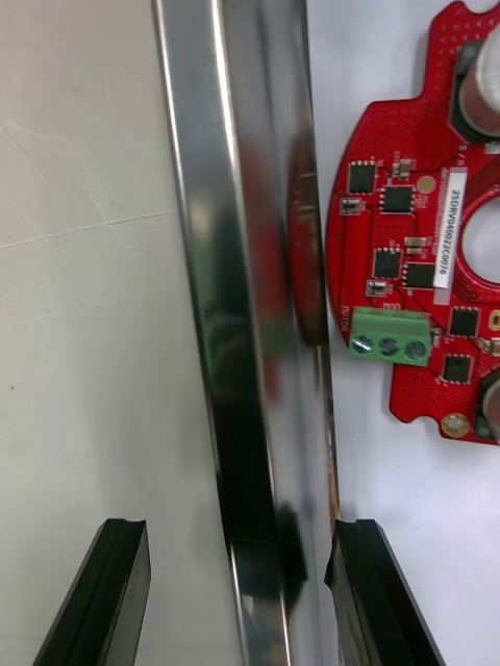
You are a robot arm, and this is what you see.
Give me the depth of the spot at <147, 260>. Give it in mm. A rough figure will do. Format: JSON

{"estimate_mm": 102}

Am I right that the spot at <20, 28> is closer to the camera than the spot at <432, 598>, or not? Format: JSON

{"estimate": true}

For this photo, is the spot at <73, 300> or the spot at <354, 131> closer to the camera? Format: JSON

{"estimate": "spot at <354, 131>"}

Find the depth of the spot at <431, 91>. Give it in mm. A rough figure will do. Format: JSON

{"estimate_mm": 79}

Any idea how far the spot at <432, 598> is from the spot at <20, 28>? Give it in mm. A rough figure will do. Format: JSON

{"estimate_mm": 177}

